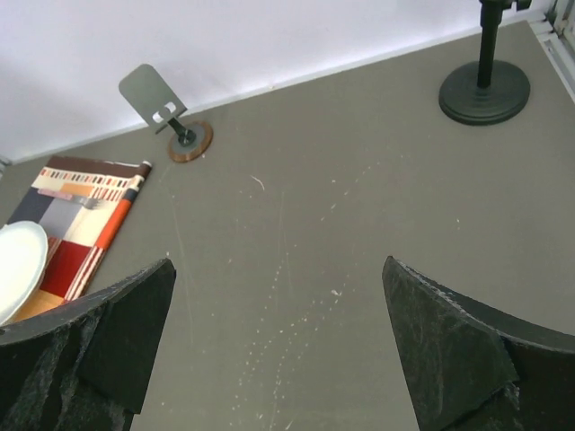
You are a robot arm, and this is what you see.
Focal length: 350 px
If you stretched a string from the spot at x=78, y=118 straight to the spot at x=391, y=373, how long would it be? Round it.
Around 77 cm, point to point.
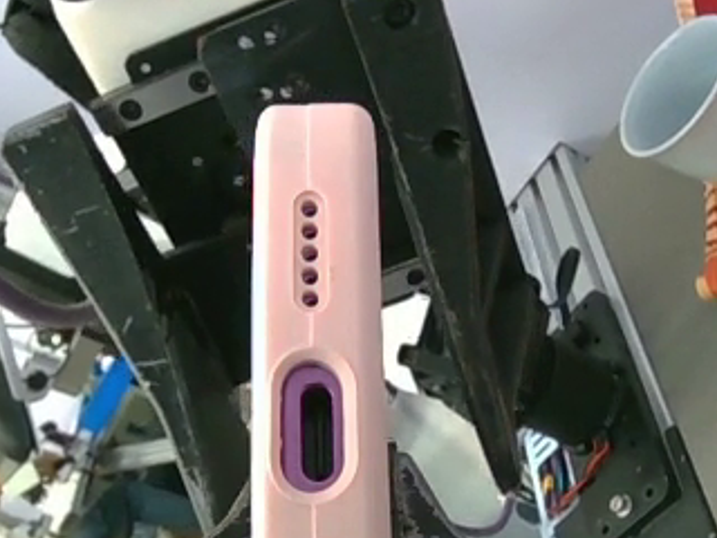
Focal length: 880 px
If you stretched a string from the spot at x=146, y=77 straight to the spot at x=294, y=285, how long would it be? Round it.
Around 17 cm, point to point.
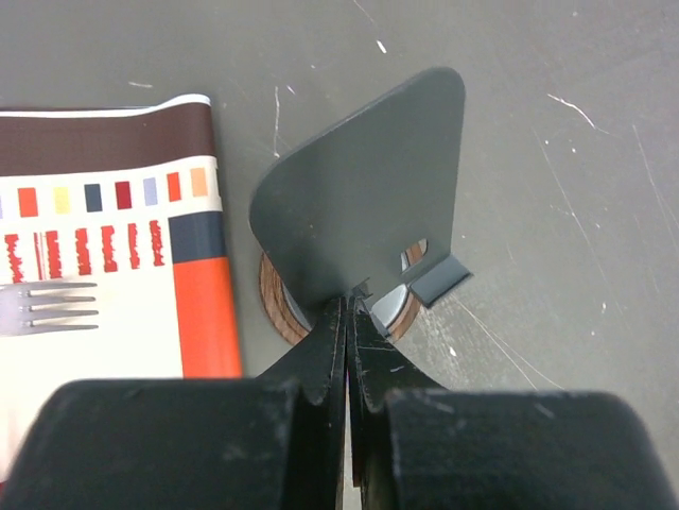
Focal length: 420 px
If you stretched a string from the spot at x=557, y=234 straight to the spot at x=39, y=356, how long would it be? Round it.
Around 30 cm, point to point.
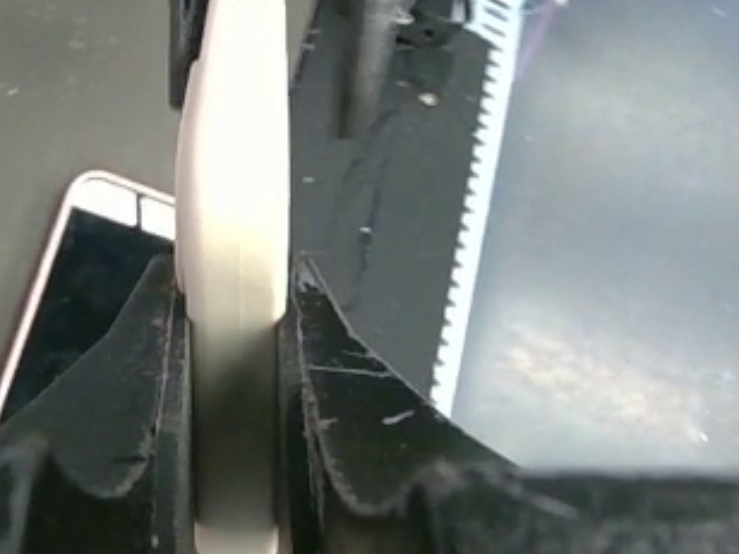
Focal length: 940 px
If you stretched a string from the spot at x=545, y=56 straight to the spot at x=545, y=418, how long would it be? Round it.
Around 22 cm, point to point.
